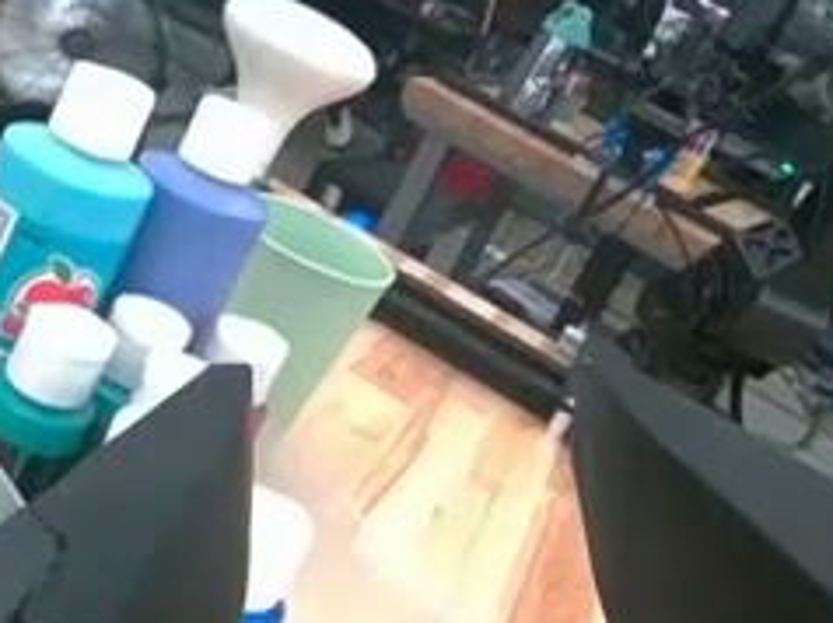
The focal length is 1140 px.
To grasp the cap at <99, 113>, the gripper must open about 0.026 m.
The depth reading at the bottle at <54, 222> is 0.337 m.
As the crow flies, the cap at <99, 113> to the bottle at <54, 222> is 0.035 m.
